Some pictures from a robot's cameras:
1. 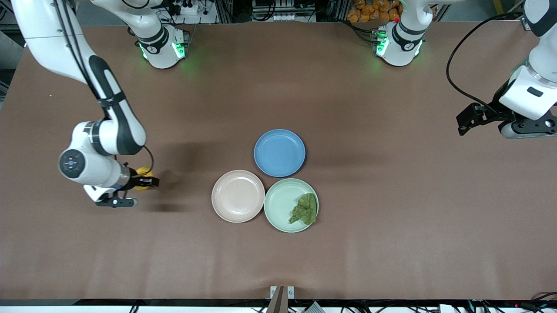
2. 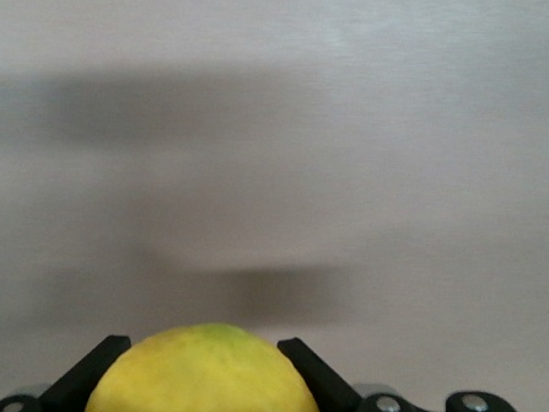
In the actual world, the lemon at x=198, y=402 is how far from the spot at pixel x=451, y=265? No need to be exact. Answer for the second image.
13 cm
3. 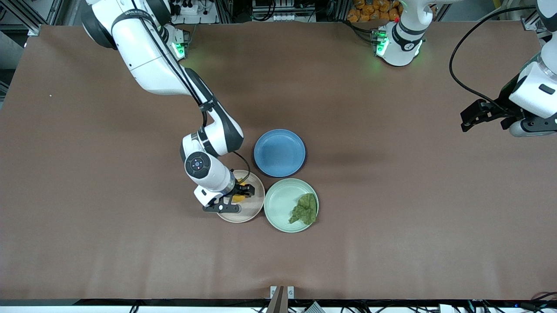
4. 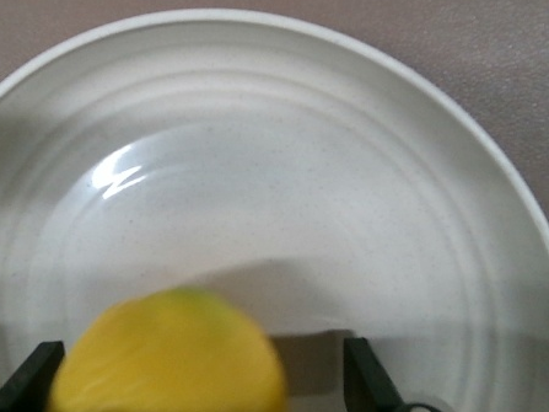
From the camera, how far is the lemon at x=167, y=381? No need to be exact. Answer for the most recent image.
12 cm
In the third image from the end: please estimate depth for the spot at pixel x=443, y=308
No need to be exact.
21 cm
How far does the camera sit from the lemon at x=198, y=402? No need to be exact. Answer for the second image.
11 cm
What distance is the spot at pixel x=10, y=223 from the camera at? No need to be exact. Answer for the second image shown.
19 cm
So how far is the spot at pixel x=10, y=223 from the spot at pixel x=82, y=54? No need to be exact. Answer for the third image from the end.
8 cm
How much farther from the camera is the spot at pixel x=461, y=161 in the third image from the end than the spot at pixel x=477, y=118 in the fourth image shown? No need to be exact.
5 cm
